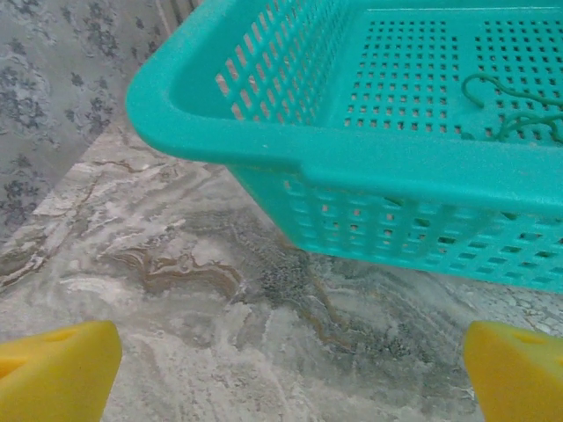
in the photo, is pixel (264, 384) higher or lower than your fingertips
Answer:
In the photo, pixel (264, 384) appears lower than the fingertips.
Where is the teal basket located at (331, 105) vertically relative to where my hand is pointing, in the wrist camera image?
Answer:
You need 1.3 in up.
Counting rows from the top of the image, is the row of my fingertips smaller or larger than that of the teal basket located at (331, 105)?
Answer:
The row number is larger for the fingertips.
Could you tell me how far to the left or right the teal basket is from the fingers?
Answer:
Maybe 1.2 in right.
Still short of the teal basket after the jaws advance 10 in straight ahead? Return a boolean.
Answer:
false
